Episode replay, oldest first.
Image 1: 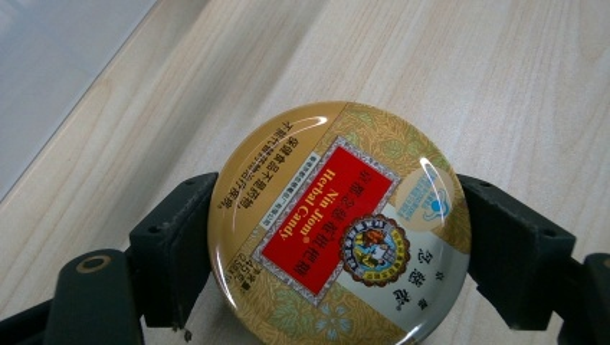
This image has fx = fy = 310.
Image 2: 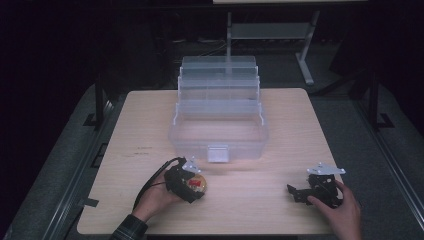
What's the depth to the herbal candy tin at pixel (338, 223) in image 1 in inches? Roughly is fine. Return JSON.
{"answer_in": 3}
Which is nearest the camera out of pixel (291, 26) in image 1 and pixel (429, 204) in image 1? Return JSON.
{"answer": "pixel (429, 204) in image 1"}
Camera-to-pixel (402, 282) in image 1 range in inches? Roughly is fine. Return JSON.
{"answer_in": 3}
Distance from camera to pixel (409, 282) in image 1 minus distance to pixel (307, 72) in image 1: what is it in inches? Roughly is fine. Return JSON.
{"answer_in": -2}
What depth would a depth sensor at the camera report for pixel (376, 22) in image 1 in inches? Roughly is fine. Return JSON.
{"answer_in": 5}
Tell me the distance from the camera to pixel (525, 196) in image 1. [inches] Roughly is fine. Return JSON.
{"answer_in": 5}
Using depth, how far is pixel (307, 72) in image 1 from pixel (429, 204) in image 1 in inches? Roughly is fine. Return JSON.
{"answer_in": 3}
